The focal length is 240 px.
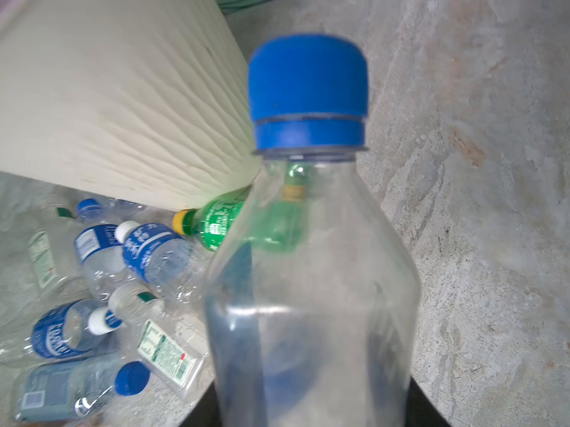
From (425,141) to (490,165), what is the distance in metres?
0.073

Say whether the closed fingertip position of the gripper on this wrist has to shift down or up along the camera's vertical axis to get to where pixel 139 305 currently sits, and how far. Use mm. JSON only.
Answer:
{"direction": "down", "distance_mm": 55}

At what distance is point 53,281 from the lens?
34.9 centimetres

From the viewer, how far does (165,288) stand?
288 millimetres

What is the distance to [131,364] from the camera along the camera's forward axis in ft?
1.014

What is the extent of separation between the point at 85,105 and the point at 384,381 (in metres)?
0.208

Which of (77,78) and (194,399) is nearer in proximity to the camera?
(77,78)

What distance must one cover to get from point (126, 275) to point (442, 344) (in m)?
0.376

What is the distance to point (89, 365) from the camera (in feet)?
1.022

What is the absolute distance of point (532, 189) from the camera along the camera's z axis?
0.740 feet

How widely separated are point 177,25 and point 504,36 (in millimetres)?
369

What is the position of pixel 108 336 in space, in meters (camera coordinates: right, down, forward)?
(-0.245, 0.162, 0.372)

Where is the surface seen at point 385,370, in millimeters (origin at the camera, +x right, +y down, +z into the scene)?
(26, 37, 59)

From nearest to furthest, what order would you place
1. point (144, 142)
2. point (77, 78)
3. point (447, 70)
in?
point (77, 78), point (144, 142), point (447, 70)

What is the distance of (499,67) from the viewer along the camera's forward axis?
0.262 metres

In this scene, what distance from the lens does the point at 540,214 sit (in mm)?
219

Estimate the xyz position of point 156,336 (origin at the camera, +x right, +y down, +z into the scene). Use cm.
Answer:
(-13.4, 12.2, 27.4)

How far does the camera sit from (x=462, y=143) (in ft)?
0.851

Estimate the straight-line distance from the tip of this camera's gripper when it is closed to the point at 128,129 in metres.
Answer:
0.189

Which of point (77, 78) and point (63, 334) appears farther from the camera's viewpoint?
point (63, 334)

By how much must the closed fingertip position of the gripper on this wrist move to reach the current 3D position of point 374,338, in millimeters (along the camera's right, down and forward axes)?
(12, -21, -38)

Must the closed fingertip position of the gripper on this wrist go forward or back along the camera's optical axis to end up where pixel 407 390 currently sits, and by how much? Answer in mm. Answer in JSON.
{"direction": "back", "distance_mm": 34}

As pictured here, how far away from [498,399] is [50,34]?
405 mm

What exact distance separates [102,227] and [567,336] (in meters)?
0.541

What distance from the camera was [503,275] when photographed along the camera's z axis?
8.69 inches

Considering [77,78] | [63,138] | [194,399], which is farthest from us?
[194,399]

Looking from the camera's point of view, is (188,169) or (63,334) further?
(63,334)
